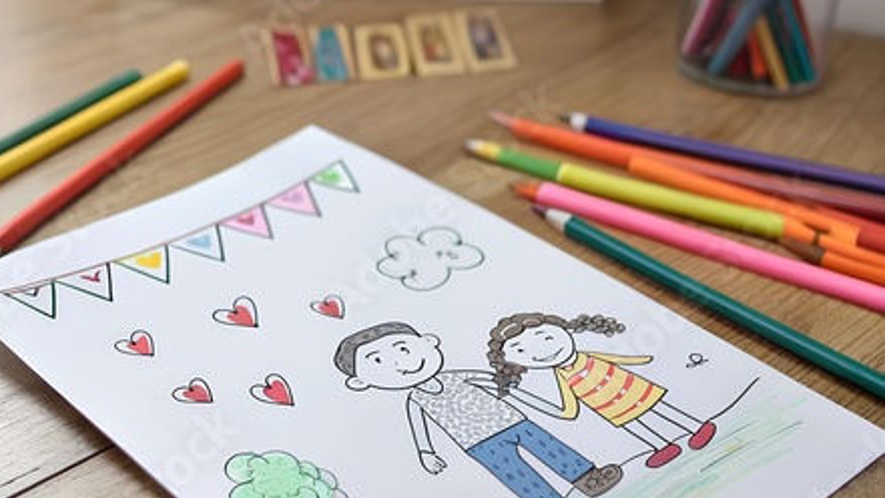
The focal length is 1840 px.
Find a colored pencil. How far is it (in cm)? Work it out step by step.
Position in the image: (673, 173)
Endpoints: (492, 117), (853, 233)
Size in pixels = sqrt((853 - 492)^2 + (233 - 117)^2) = 379 px
Actual size ≈ 17.2 cm
Depth = focal length * actual size / size in pixels = 1840 * 17.2 / 379 = 83.5 cm
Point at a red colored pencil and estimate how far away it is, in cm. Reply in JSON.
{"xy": [105, 163], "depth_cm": 83.6}
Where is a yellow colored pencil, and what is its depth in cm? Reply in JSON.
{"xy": [41, 145], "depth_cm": 84.9}
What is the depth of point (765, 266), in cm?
76.1
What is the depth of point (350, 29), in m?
1.002
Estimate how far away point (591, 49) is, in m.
0.977
